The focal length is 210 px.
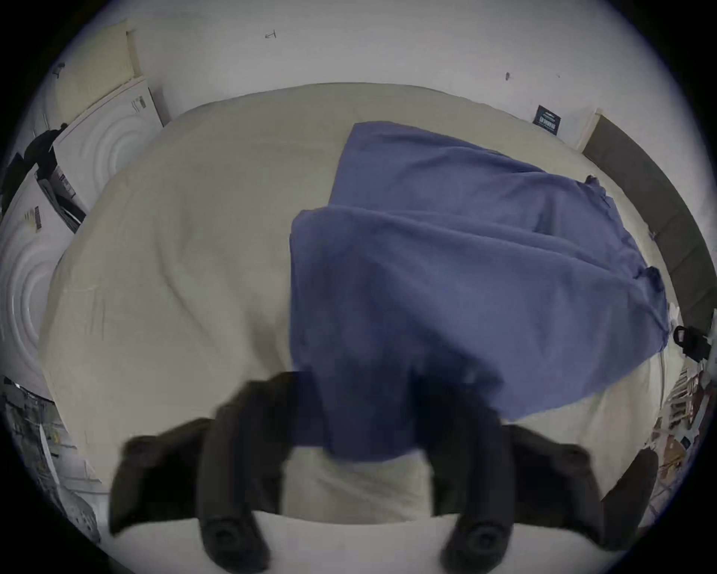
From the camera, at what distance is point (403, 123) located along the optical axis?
27.0 cm

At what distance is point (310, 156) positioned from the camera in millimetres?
202

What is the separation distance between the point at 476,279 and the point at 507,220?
77 mm

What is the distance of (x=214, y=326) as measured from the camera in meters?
0.115

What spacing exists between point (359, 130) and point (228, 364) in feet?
0.952

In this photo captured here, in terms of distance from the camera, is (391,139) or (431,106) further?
(431,106)

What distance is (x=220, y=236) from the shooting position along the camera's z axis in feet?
0.485

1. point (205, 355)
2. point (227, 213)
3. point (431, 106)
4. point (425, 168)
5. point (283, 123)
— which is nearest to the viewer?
point (205, 355)

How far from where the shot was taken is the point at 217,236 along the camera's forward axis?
14.8 centimetres

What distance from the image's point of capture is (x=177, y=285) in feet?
0.419

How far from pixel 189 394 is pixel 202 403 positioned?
12 millimetres

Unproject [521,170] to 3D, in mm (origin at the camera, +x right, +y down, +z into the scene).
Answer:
(231, -167, 212)

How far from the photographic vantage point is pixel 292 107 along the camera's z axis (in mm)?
324

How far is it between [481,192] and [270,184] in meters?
0.214

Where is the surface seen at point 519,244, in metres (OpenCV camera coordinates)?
(0.168, -0.045, 0.178)

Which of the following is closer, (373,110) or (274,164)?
(274,164)

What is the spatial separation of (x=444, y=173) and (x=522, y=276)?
0.131 meters

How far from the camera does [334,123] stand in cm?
25.7

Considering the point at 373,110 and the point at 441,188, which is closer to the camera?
the point at 441,188

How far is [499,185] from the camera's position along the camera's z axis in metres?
0.208

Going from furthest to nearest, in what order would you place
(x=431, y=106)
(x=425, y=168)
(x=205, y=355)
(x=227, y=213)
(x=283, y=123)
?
1. (x=431, y=106)
2. (x=283, y=123)
3. (x=425, y=168)
4. (x=227, y=213)
5. (x=205, y=355)

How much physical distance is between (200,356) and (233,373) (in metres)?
0.029

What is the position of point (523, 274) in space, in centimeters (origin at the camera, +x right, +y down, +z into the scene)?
(16.2, -1.4, 16.9)
